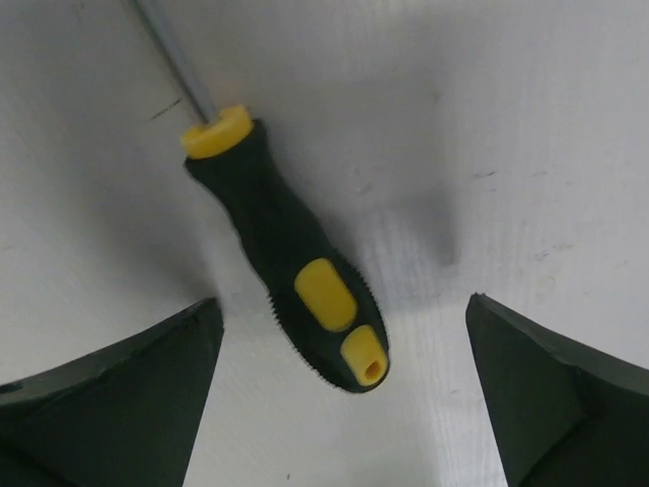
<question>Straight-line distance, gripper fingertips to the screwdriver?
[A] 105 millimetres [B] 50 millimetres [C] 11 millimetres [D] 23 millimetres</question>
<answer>D</answer>
